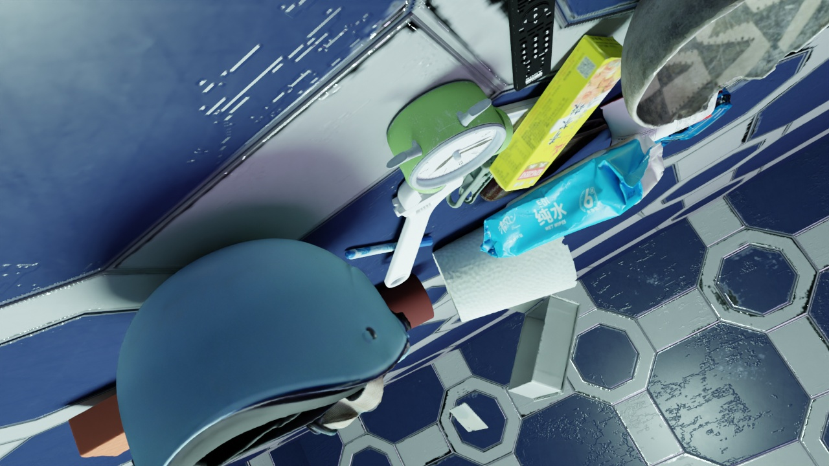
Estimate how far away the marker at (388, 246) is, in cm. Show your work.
Opposite edges: (345, 255), (433, 239)
Real span parallel to the image plane ~ 10.3 cm
Span in pixels = sqrt((433 - 345)**2 + (255 - 239)**2) = 89 px
Focal length ~ 590 px
Distance = focal length * real span / span in pixels = 590 * 10.3 / 89 = 68.3 cm
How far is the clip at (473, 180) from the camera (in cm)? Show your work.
Opposite edges: (494, 158), (449, 206)
Real span parallel to the image plane ~ 6.5 cm
Span in pixels = sqrt((494 - 449)**2 + (206 - 158)**2) = 66 px
Distance = focal length * real span / span in pixels = 590 * 6.5 / 66 = 58.1 cm
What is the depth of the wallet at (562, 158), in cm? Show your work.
Opposite edges: (483, 199), (606, 123)
Real span parallel to the image plane ~ 15.2 cm
Span in pixels = sqrt((606 - 483)**2 + (199 - 123)**2) = 145 px
Distance = focal length * real span / span in pixels = 590 * 15.2 / 145 = 61.8 cm
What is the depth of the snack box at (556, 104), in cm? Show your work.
Opposite edges: (614, 39), (504, 190)
Real span parallel to the image plane ~ 15.6 cm
Span in pixels = sqrt((614 - 504)**2 + (190 - 39)**2) = 187 px
Distance = focal length * real span / span in pixels = 590 * 15.6 / 187 = 49.2 cm
